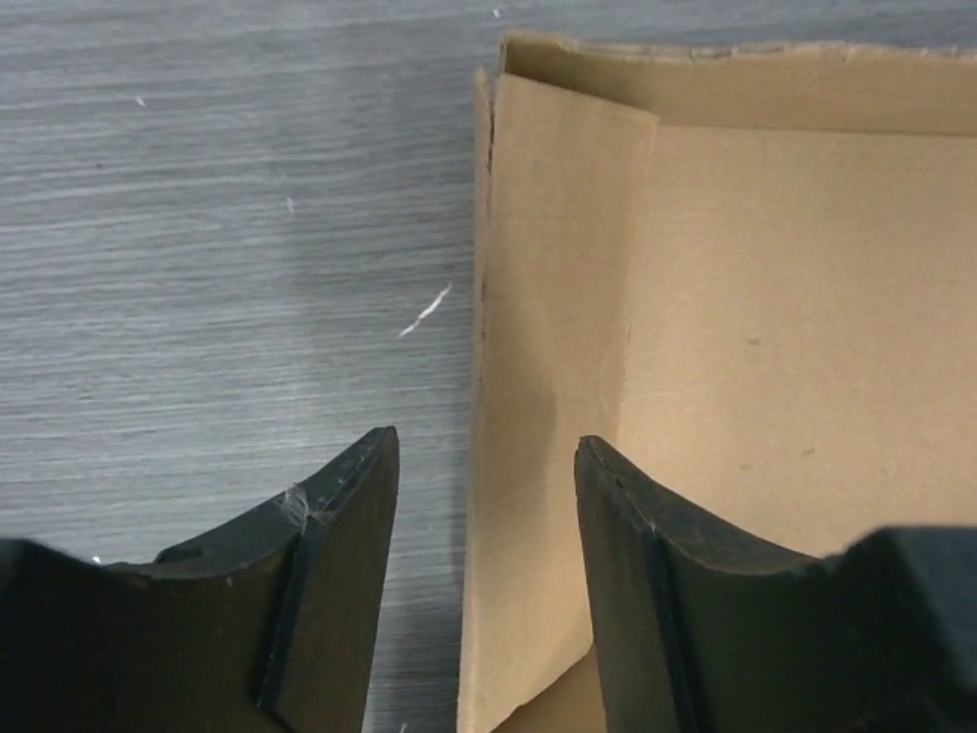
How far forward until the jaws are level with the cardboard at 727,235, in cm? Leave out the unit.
8
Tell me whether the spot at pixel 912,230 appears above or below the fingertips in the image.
above
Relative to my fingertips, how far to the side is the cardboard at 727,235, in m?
right by 0.08
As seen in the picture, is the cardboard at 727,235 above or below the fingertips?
above
